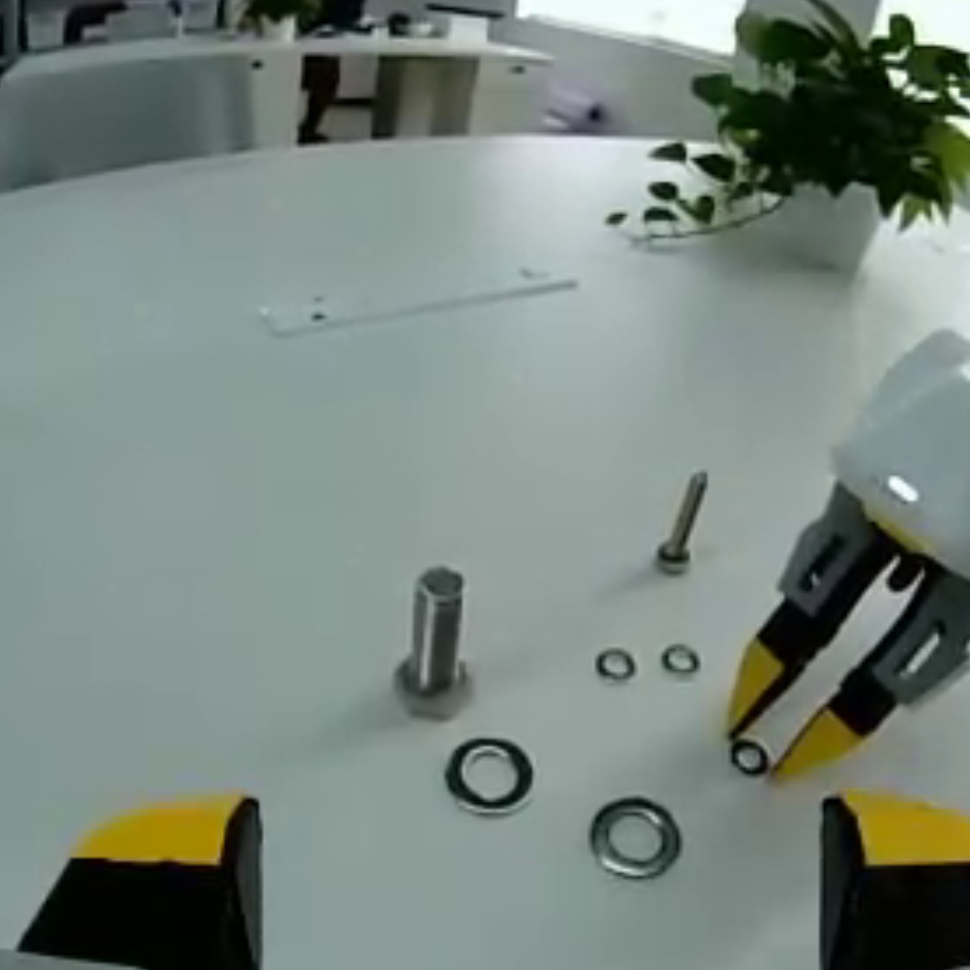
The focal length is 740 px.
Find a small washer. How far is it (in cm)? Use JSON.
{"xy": [509, 754], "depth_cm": 29.0}
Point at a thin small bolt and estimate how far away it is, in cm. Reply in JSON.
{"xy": [674, 555], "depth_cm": 39.1}
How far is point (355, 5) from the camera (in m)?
2.837
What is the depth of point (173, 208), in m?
0.758
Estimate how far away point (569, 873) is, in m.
0.251
